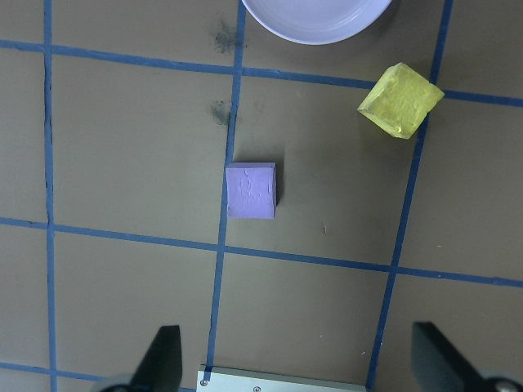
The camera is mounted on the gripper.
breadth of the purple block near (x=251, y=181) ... 5.7 cm
